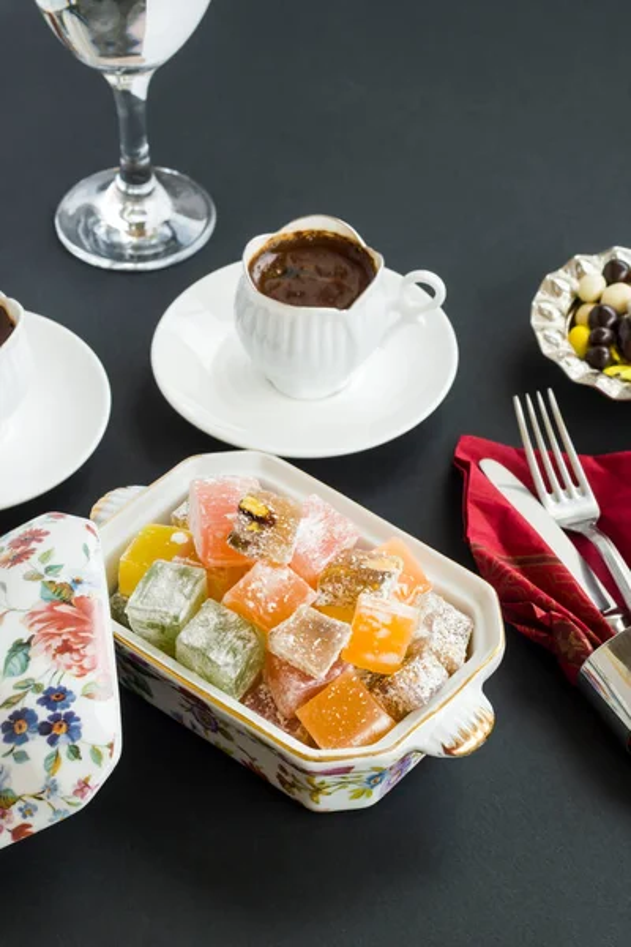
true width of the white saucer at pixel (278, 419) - 4.7 inches
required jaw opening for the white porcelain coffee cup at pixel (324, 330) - 2.7 inches
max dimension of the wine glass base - 2.9 inches
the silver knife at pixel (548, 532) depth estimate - 26.7 inches
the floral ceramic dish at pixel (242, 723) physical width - 3.6 inches
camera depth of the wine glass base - 32.4 inches
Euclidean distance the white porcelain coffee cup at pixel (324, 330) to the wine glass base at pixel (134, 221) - 6.0 inches
